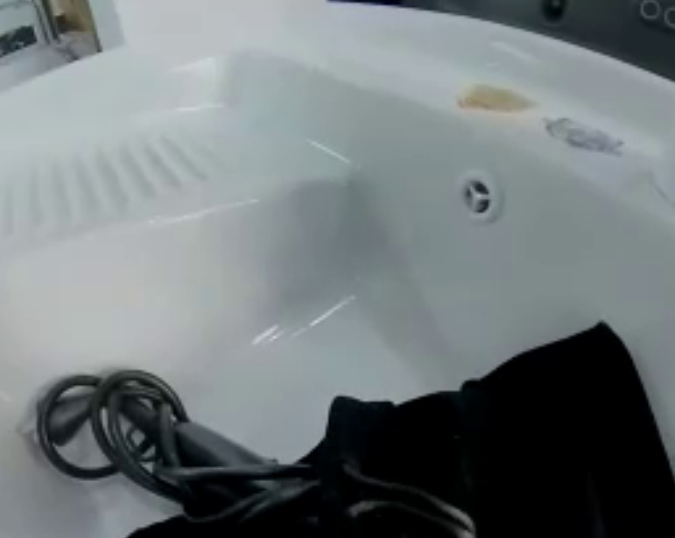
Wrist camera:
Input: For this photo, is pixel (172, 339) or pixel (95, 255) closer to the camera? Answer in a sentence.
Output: Pixel (95, 255) is closer.
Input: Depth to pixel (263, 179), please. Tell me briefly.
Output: Depth: 0.254 meters.
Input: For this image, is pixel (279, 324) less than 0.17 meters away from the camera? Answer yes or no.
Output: no
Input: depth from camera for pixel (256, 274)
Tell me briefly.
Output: 0.253 meters from the camera.
